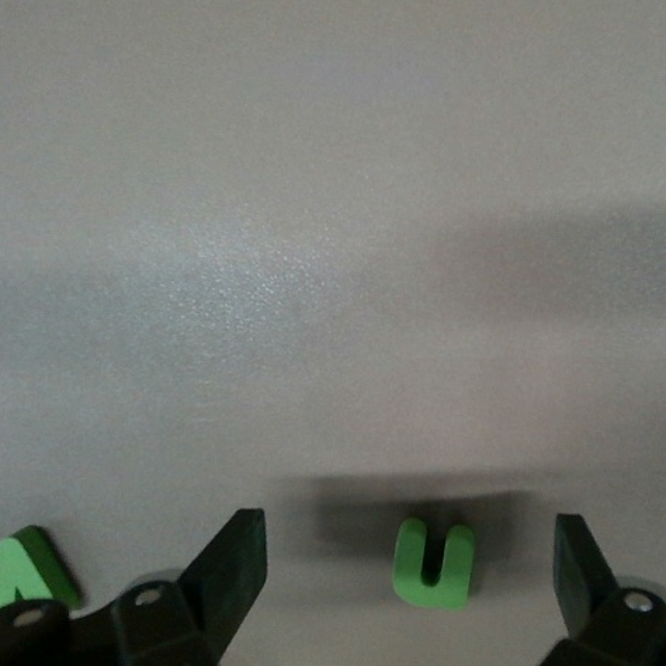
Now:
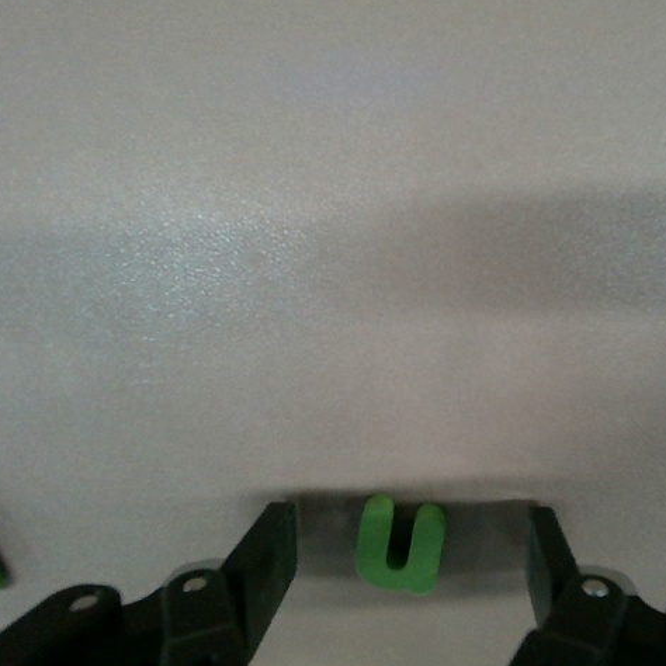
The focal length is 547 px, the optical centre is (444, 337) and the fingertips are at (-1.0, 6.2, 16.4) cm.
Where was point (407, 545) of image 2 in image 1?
[440, 564]
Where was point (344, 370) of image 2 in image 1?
[371, 388]
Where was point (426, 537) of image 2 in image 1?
[457, 557]
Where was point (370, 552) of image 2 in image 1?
[405, 570]
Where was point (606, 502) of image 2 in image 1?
[625, 514]
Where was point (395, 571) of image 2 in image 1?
[429, 587]
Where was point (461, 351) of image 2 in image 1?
[481, 368]
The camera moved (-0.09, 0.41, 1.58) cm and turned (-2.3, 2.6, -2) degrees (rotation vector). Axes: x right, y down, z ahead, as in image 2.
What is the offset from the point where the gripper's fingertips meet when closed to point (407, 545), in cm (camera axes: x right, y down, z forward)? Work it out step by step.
Same point in image 1: (440, 564)
Lens distortion: small
Without the rotation = (440, 564) rotated by (2.3, -2.6, 2) degrees = (408, 538)
Shift in y = 538 − 545 = -7 px, too small to triangulate
Estimated depth ≈ 15.8 cm
Right of the camera = (x − centre x) × depth ÷ focal length = (407 − 444) × 15.8 ÷ 547 = -1.1 cm
Down from the camera = (y − centre y) × depth ÷ focal length = (545 − 337) × 15.8 ÷ 547 = 6.0 cm
Offset = (right, down, depth) − fingertips = (-1.1, 6.0, 15.8) − (-1.0, 6.2, 16.4) = (-0.1, -0.2, -0.6) cm
Would the fingertips close on that exact spot? yes
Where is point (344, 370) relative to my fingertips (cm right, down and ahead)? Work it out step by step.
Same point in image 1: (371, 388)
Lens distortion: small
Without the rotation = (371, 388) rotated by (2.3, -2.6, 2) degrees = (344, 363)
Shift in y = 363 − 370 = -7 px, too small to triangulate
Estimated depth ≈ 15.0 cm
Right of the camera = (x − centre x) × depth ÷ focal length = (344 − 444) × 15.0 ÷ 547 = -2.7 cm
Down from the camera = (y − centre y) × depth ÷ focal length = (370 − 337) × 15.0 ÷ 547 = 0.9 cm
Offset = (right, down, depth) − fingertips = (-2.7, 0.9, 15.0) − (-1.0, 6.2, 16.4) = (-1.7, -5.3, -1.4) cm
Would the fingertips close on that exact spot? no
